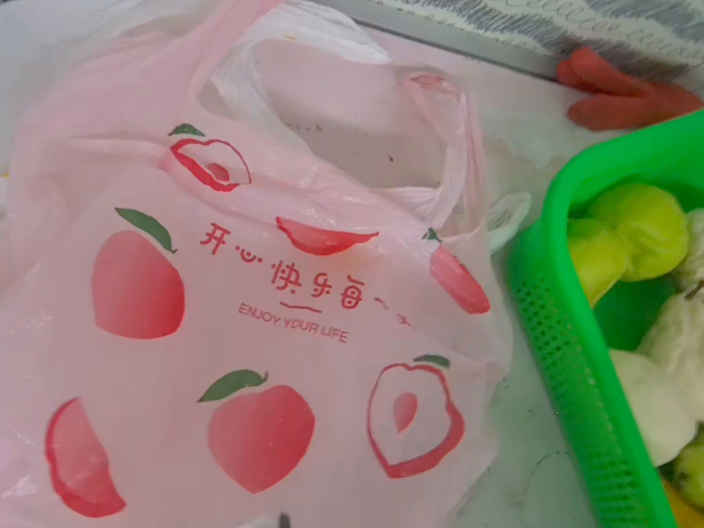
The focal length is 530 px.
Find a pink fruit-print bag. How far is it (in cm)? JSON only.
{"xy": [239, 343], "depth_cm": 29.5}
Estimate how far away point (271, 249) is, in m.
0.316
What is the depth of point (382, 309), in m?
0.305
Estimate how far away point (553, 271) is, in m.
0.336
